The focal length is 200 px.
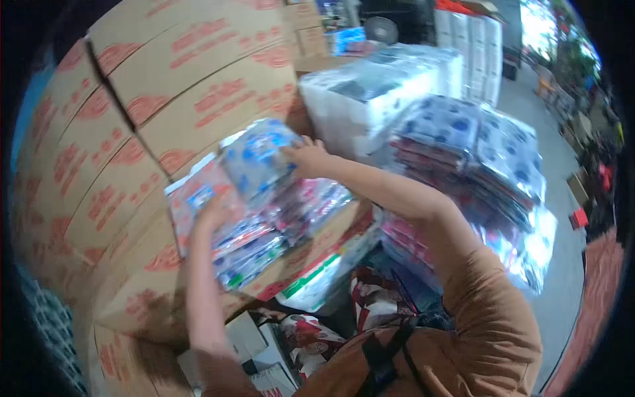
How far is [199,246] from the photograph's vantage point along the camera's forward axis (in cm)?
31.0

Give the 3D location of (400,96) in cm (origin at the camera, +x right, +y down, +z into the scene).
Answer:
(24.0, -30.4, 52.5)

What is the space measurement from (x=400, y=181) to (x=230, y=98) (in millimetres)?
592

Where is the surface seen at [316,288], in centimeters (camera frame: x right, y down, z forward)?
(-1.3, 32.2, 66.5)

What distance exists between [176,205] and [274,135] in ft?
1.167

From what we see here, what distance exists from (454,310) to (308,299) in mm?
598

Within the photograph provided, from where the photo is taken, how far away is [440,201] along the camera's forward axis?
0.872 ft

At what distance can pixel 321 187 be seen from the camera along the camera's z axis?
52.7 centimetres

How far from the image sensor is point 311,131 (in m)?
0.825

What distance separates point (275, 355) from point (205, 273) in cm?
44.6

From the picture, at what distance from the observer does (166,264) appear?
15.89 inches

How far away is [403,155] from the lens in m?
0.484

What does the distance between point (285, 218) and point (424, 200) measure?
13.31 inches

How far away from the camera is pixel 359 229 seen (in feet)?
2.161

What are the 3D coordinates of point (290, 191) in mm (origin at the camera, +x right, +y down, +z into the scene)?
(-74, -14, 497)

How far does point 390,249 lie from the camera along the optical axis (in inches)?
26.67

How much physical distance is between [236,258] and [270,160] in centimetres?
26.0

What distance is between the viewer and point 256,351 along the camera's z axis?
54.0cm
